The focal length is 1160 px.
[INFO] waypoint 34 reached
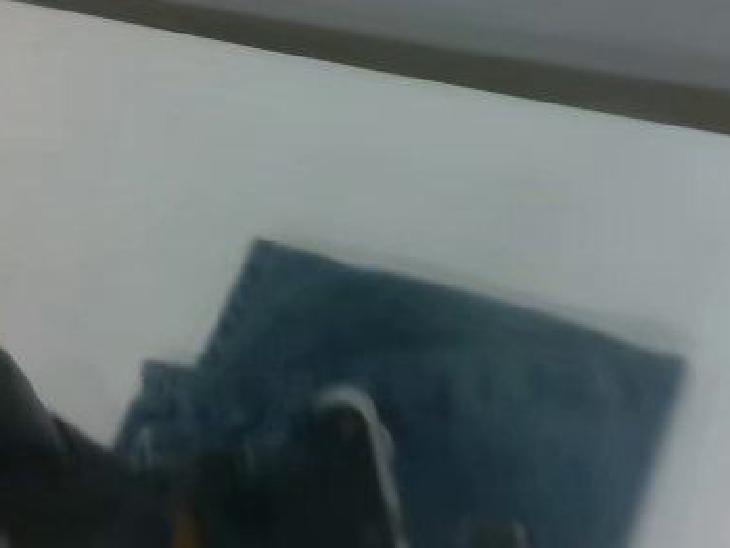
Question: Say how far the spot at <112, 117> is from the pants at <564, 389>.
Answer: roughly 33.6 centimetres

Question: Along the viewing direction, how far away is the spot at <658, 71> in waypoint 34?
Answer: roughly 65.3 centimetres

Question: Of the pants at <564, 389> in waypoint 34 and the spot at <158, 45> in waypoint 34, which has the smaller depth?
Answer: the pants at <564, 389> in waypoint 34

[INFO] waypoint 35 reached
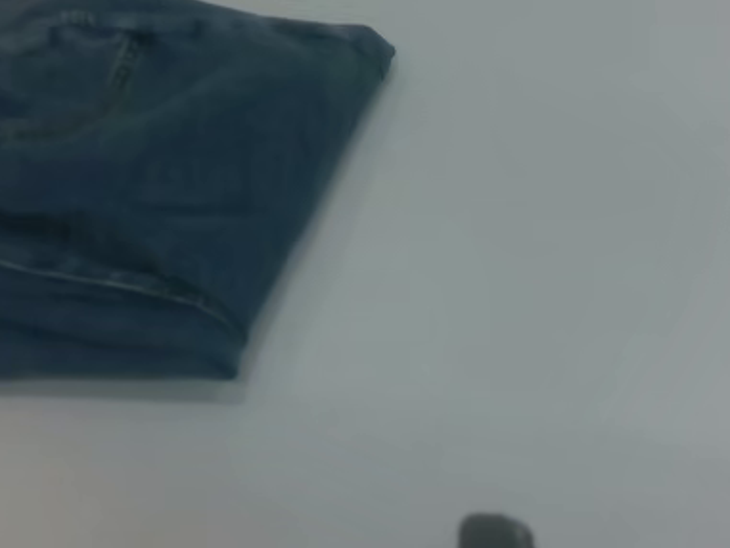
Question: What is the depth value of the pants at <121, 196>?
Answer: roughly 53.4 centimetres

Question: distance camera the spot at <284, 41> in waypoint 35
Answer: roughly 61.0 centimetres

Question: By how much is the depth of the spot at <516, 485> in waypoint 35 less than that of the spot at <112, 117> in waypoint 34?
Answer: 25.3 centimetres

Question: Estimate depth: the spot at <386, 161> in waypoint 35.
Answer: roughly 57.7 centimetres

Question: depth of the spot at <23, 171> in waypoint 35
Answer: roughly 53.1 centimetres

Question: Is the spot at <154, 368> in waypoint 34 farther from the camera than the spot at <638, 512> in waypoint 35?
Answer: yes

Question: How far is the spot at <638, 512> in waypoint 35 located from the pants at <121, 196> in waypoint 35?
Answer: roughly 26.5 centimetres

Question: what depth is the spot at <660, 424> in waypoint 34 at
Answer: roughly 51.2 centimetres

